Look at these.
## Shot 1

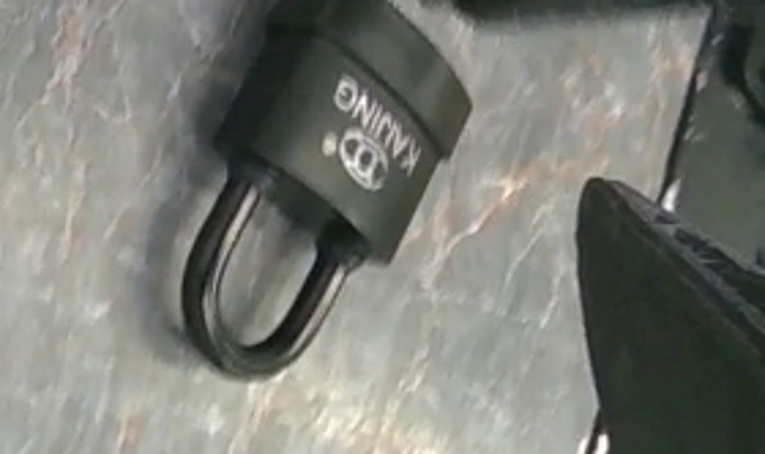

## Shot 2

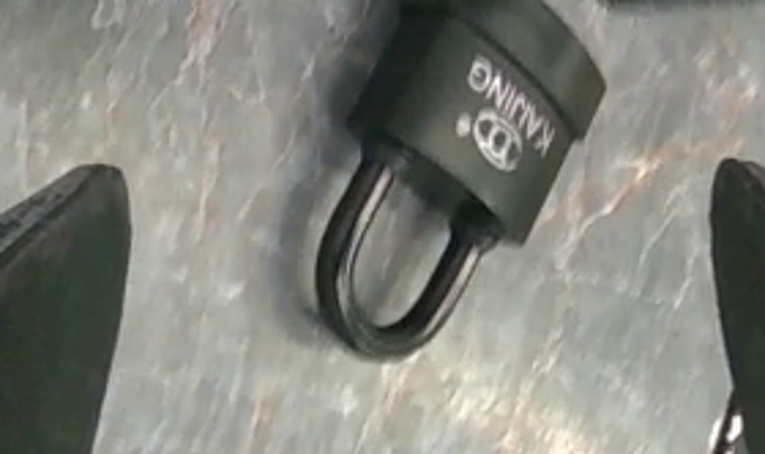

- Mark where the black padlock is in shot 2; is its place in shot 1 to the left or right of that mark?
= left
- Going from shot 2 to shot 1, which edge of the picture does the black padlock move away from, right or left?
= right
